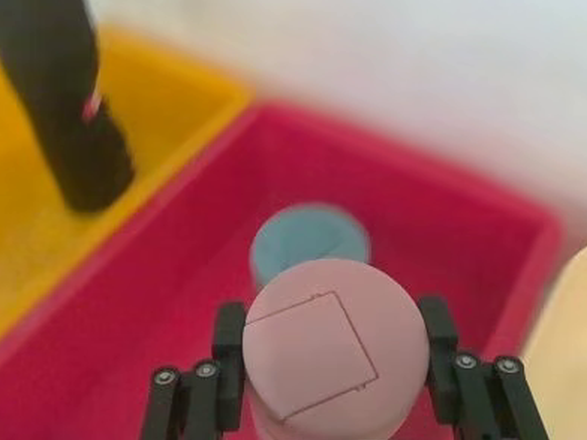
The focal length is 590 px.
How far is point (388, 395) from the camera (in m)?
0.14
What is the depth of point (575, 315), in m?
0.28
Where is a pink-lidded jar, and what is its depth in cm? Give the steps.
Position in the image: (334, 346)
Endpoints: (243, 356), (428, 346)
Apparent size = √((428 − 243)² + (356 − 346)²) = 185 px
Physical size ≈ 4.7 cm
Distance = focal length × physical size ÷ apparent size = 590 × 4.7 ÷ 185 = 15.0 cm
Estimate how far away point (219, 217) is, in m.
0.33
